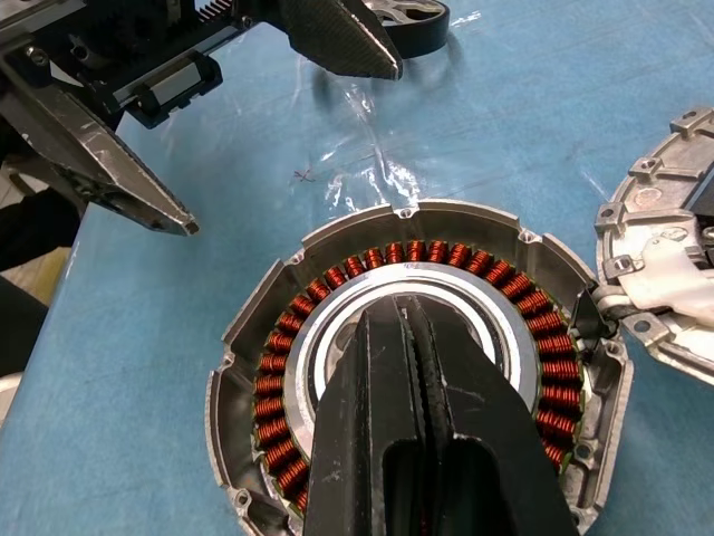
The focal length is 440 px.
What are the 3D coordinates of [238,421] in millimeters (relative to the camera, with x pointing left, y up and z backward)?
(28, -37, -107)

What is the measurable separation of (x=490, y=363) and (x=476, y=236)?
1.97 inches

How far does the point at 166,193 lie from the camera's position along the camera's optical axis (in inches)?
4.04

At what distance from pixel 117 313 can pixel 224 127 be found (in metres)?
0.11

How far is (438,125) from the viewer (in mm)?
188

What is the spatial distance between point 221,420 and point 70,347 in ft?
0.35

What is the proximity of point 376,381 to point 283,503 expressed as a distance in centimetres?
5.1

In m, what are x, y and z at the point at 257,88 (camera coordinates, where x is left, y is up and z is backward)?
(0.054, 0.101, -0.245)

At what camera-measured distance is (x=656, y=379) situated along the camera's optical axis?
109mm

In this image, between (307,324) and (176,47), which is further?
(176,47)

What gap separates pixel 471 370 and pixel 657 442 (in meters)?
0.07

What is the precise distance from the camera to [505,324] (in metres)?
0.10

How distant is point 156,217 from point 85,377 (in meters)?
0.09

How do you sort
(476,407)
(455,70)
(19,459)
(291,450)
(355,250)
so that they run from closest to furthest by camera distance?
(476,407) → (291,450) → (355,250) → (19,459) → (455,70)

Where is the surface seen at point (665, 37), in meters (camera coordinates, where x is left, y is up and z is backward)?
(-0.129, 0.096, -0.181)

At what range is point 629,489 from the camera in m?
0.10

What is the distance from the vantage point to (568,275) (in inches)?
4.01

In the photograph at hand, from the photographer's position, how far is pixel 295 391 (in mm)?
104

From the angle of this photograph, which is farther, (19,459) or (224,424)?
(19,459)

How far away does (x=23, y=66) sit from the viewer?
0.11 metres

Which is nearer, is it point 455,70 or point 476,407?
point 476,407

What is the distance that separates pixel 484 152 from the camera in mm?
171

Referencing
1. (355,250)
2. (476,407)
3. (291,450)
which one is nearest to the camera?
(476,407)
